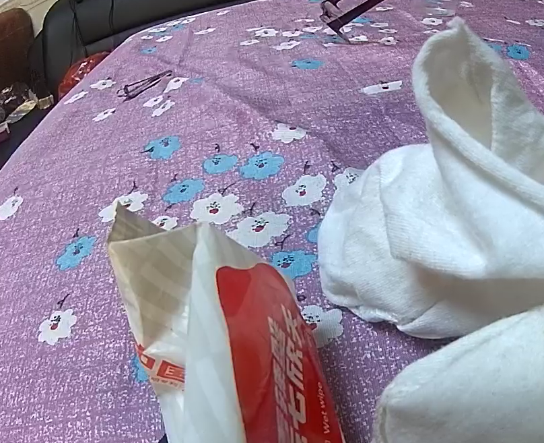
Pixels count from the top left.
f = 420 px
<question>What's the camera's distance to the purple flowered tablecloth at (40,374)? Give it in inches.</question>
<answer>~5.6 inches</answer>
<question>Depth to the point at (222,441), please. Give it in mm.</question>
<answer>~62 millimetres</answer>
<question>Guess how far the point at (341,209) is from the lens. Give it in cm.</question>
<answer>~13.4 centimetres</answer>
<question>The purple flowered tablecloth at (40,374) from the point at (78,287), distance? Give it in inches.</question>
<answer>~1.7 inches</answer>
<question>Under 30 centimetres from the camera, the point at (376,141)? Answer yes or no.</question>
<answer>Yes</answer>
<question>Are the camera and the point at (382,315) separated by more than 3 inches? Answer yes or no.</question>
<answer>Yes</answer>
